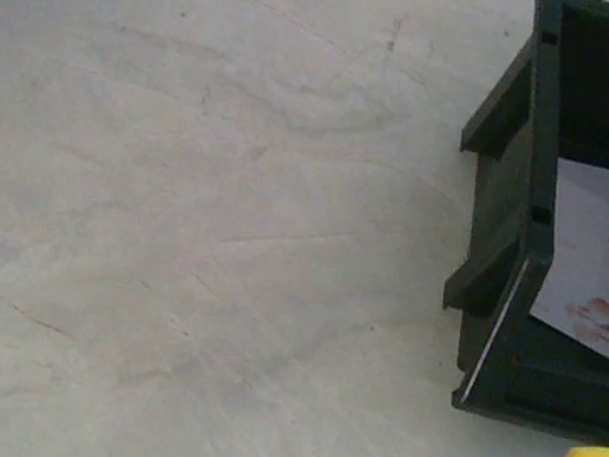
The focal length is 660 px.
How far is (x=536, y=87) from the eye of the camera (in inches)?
10.64

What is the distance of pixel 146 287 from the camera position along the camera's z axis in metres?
0.28

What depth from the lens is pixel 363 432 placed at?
0.878 ft

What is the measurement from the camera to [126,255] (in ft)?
0.92

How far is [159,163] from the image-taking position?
0.31 m

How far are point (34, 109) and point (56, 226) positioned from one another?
0.07 m

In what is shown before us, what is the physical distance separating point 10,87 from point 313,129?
0.15m

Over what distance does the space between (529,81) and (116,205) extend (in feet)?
0.62

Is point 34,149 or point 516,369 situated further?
point 34,149

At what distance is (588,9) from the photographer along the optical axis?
0.30m

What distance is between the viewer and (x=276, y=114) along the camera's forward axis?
1.106ft

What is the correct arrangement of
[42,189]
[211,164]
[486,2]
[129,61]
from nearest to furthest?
[42,189] < [211,164] < [129,61] < [486,2]

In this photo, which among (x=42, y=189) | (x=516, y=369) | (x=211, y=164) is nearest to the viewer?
(x=516, y=369)

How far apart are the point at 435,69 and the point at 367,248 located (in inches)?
4.92

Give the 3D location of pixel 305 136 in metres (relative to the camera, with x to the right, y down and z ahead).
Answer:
(0.000, -0.046, 0.334)

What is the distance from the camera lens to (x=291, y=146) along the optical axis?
329 millimetres

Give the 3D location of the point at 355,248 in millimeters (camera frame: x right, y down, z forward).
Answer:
(23, 9, 308)

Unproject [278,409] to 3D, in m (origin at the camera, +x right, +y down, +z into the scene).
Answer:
(-0.011, 0.073, 0.264)

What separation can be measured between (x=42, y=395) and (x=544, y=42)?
0.25 m

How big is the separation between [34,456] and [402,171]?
21.3cm

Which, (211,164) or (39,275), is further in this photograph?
(211,164)

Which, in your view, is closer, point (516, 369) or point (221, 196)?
point (516, 369)

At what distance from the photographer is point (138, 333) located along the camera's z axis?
0.27 m
